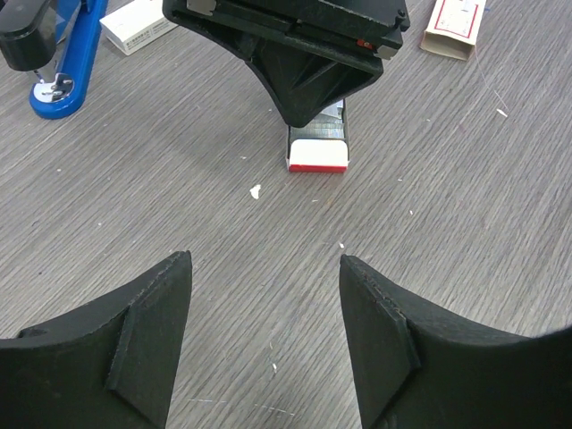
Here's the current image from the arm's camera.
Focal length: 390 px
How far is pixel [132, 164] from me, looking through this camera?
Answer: 9.9 in
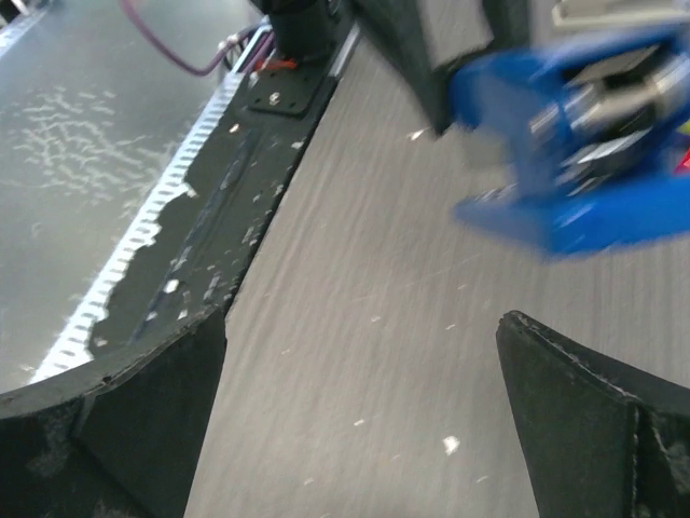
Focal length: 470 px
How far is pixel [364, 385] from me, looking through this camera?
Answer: 13.0 in
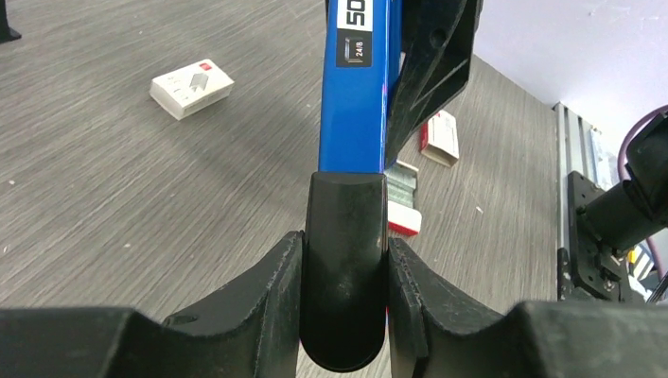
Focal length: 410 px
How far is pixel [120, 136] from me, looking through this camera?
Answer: 10.9 in
